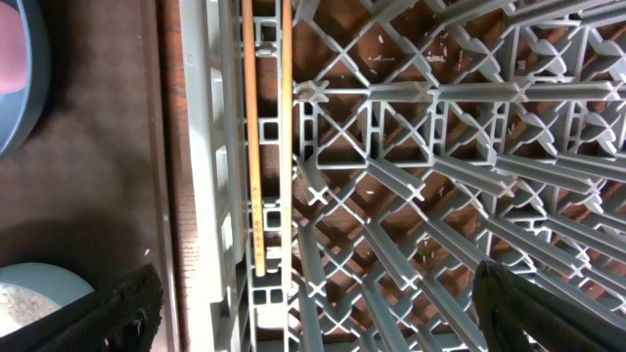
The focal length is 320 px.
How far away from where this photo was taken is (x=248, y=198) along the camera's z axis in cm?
23.8

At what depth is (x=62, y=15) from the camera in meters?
0.21

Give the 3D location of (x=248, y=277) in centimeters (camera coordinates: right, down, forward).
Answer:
(-4.8, 8.1, 25.0)

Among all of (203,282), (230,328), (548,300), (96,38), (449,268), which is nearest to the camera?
(548,300)

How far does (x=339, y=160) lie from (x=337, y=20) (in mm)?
102

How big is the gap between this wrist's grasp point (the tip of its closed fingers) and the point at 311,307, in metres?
0.15

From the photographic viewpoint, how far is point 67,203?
23.7cm

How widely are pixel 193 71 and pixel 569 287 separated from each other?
0.32m

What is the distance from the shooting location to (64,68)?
0.711ft

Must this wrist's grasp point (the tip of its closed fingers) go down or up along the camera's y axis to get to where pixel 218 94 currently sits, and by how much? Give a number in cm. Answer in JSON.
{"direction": "up", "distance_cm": 7.7}

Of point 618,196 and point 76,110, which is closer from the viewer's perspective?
point 76,110

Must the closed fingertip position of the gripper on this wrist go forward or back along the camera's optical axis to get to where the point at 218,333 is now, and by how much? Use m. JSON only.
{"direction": "forward", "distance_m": 0.078}

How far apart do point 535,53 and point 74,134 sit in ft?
1.13

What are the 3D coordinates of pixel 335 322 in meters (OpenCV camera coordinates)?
(0.020, 0.121, 0.259)

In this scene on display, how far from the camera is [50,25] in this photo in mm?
210

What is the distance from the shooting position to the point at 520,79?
0.23 metres

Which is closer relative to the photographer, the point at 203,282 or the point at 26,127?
the point at 203,282

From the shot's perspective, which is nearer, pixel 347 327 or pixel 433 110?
pixel 433 110

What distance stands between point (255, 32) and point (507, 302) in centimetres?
20.3

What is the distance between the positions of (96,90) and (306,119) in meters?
0.15

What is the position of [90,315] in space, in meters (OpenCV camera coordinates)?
(-0.048, 0.031, 0.069)

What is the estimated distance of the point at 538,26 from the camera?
0.760 feet

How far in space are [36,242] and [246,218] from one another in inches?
6.48

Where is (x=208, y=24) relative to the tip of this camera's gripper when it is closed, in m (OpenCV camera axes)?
(-0.049, -0.107, 0.058)

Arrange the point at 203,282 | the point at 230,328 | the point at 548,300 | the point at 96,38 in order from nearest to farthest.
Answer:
1. the point at 548,300
2. the point at 203,282
3. the point at 230,328
4. the point at 96,38

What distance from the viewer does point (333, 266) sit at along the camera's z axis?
255 mm

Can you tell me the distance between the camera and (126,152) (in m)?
0.23
